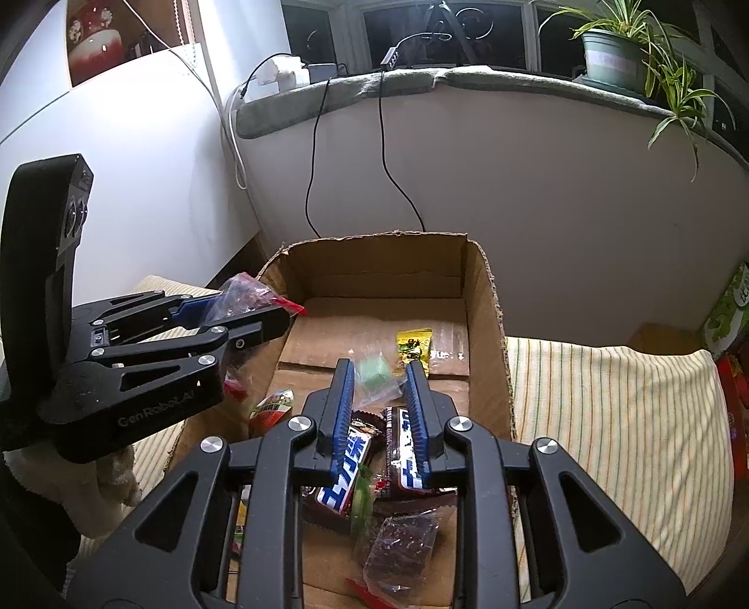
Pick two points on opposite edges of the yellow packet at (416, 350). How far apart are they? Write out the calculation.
Physical size ≈ 2.3 cm
Opposite edges: (397, 349), (430, 352)
Size in pixels = √((430 − 397)² + (352 − 349)²) = 33 px
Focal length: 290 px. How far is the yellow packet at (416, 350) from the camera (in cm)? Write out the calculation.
Distance = focal length × physical size ÷ size in pixels = 290 × 2.3 ÷ 33 = 20.2 cm
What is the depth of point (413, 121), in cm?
38.1
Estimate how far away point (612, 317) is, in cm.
47.2
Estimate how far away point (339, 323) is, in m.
0.246
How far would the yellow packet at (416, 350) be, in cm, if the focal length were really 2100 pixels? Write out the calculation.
Distance = focal length × physical size ÷ size in pixels = 2100 × 2.3 ÷ 33 = 146.4 cm
